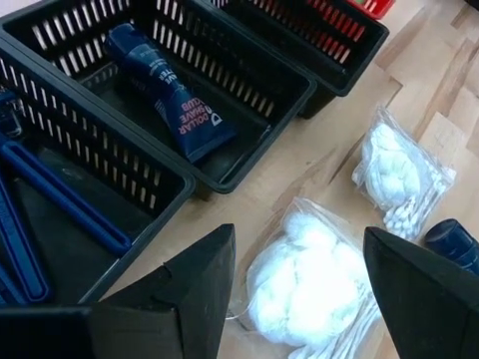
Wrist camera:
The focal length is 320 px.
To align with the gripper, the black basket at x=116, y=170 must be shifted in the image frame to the right.
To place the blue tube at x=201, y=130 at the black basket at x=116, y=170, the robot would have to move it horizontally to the left in the image.
